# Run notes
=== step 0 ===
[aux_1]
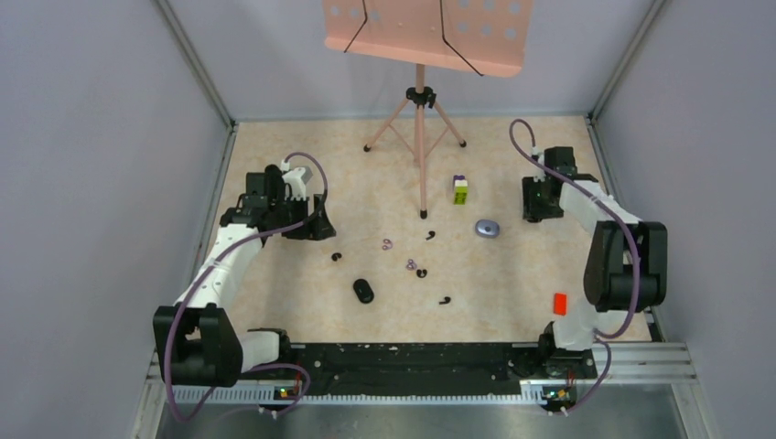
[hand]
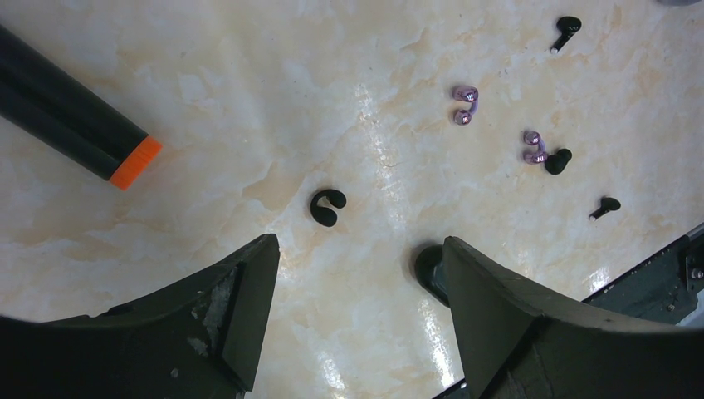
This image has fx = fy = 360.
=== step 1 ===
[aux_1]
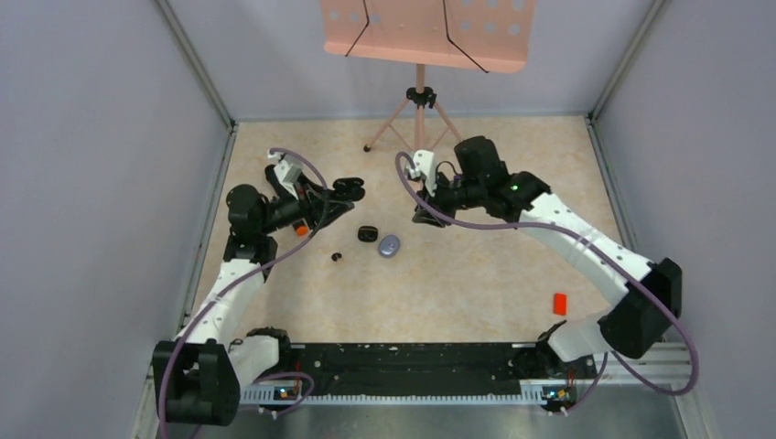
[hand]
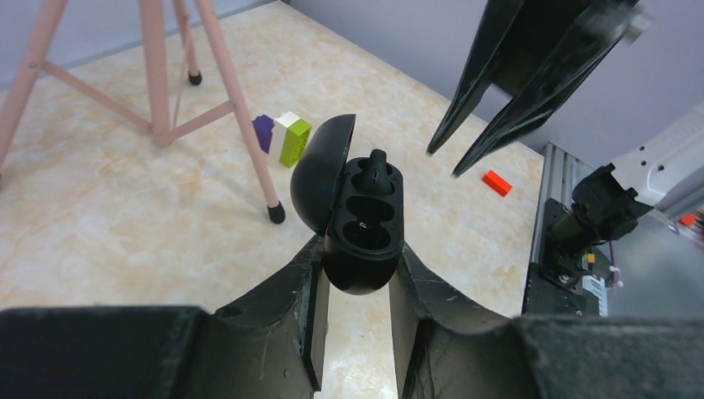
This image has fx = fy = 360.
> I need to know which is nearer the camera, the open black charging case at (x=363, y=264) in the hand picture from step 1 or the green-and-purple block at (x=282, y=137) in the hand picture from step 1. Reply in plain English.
The open black charging case is closer to the camera.
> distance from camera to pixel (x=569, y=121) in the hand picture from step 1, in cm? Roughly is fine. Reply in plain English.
78 centimeters or so.
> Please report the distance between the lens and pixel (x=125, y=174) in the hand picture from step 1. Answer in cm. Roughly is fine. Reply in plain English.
Roughly 42 centimeters.
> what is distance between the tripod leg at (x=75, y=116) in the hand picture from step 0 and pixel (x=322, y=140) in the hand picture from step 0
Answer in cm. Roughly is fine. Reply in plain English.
Close to 14 centimeters.
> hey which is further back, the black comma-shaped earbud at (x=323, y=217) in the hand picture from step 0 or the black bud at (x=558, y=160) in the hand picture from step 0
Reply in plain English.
I'd go with the black bud.
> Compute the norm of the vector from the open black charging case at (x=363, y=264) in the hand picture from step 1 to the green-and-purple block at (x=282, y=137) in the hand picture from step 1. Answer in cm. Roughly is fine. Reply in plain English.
My estimate is 41 centimeters.
